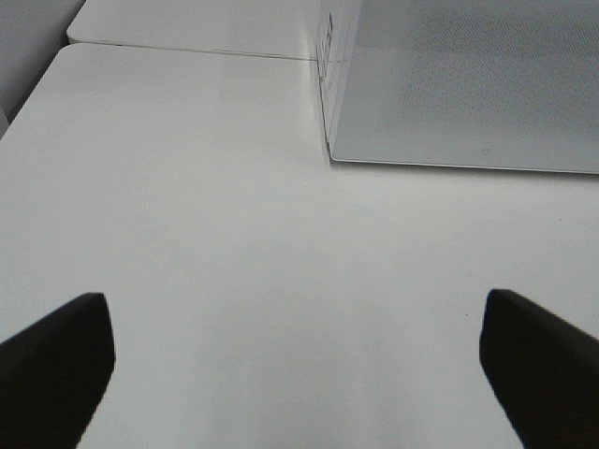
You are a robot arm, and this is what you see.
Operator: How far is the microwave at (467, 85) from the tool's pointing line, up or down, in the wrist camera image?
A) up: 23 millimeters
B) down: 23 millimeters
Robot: A
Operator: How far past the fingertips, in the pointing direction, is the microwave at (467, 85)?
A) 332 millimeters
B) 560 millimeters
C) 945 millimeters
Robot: A
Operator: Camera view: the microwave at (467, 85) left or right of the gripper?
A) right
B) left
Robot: A
